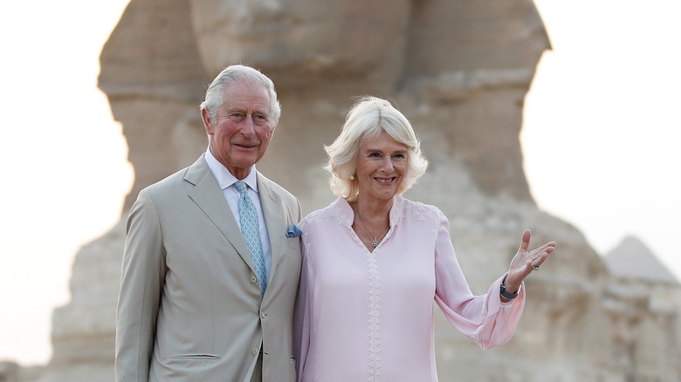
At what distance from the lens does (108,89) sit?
2267 cm

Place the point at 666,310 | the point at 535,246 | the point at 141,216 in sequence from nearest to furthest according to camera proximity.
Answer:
the point at 141,216, the point at 535,246, the point at 666,310

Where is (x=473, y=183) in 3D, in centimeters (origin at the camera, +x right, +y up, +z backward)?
(109, 6, -2064)

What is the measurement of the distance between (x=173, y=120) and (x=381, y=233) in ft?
47.6

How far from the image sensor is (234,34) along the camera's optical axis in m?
19.9

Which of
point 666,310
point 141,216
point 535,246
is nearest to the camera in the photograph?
point 141,216

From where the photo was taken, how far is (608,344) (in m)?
21.6

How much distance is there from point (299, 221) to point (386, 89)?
491 inches

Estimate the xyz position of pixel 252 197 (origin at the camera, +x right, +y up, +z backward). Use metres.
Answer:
(-0.27, -0.02, -7.83)

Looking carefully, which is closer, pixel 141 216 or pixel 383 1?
pixel 141 216

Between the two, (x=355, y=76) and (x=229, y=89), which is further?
(x=355, y=76)

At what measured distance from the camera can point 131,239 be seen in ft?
24.4

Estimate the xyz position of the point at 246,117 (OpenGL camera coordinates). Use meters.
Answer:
(-0.28, 0.22, -7.58)

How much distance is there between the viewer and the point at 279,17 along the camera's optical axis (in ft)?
64.4

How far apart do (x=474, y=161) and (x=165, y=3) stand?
360 centimetres

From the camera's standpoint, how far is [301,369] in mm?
7887

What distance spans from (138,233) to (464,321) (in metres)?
1.11

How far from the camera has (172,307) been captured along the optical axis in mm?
7414

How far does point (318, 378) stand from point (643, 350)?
53.3ft

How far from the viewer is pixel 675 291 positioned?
3900cm

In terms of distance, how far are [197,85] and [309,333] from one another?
14.5 metres

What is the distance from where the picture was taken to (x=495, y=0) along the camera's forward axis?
21375 mm
